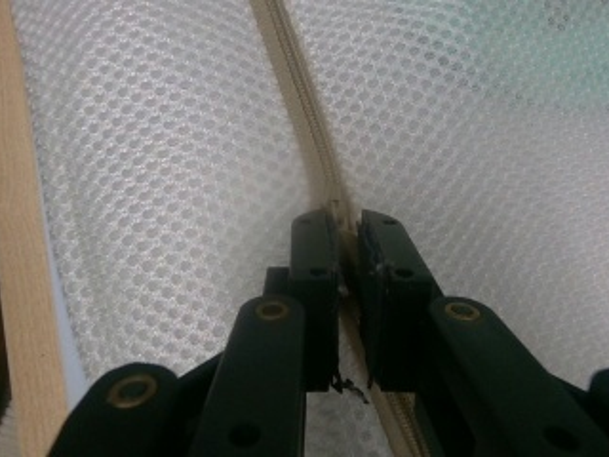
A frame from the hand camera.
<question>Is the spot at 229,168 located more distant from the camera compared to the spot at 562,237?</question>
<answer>Nope</answer>
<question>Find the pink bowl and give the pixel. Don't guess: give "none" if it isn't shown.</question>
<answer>none</answer>
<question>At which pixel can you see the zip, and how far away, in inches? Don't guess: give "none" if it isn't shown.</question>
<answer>303,122, 4.5 inches</answer>
